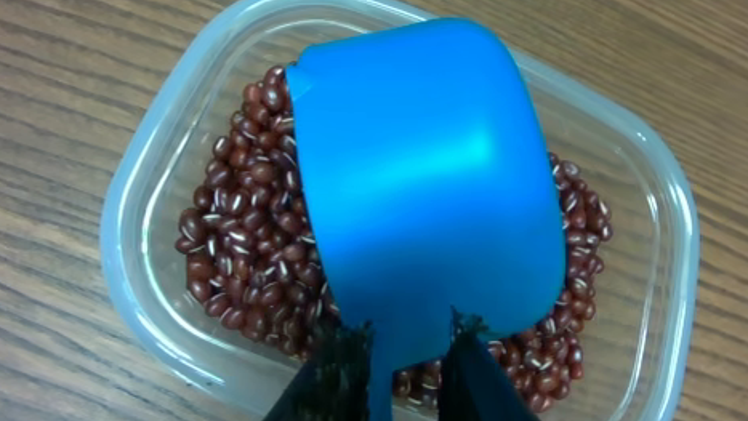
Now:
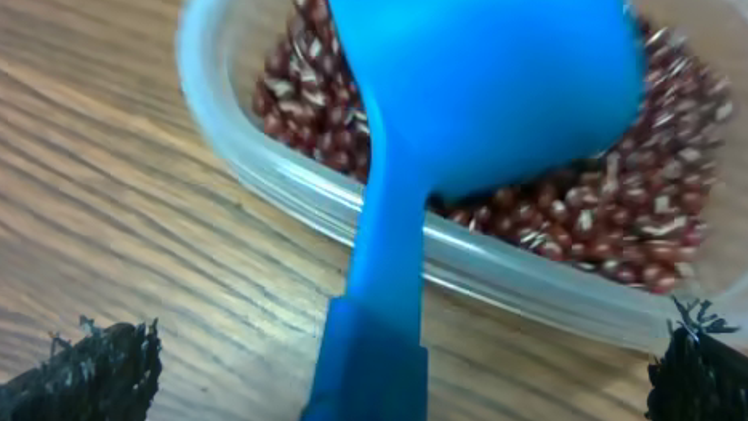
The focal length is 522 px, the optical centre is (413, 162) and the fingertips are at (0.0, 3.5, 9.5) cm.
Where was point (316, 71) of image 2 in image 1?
[236, 227]
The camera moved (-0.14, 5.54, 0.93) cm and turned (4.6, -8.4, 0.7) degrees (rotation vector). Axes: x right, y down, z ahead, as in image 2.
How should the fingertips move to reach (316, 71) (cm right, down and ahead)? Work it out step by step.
Same point in image 1: (236, 227)
Lens distortion: small
Corrected for the turn = (236, 227) rotated by (-4.6, 8.4, -0.7) degrees = (317, 269)
Parallax in y = 269 - 71 = 198 px
Pixels from centre = 269 - 162 = 107 px
Depth = (focal length * move down - pixels from centre * move ahead) / parallax = (522 * 5.54 - 107 * 0.93) / 198 = (2891.88 - 99.51) / 198 = 2792.37 / 198 = 14.1 cm
Right of the camera = (x - centre x) * depth / focal length = (316 - 413) * 14.1 / 522 = -2.6 cm
Down from the camera = (y - centre y) * depth / focal length = (71 - 162) * 14.1 / 522 = -2.5 cm
From the fingertips = (right, down, depth) - fingertips = (-2.6, -2.5, 14.1) - (0.0, 3.5, 9.5) = (-2.6, -6.0, 4.6) cm
Between the fingers? no
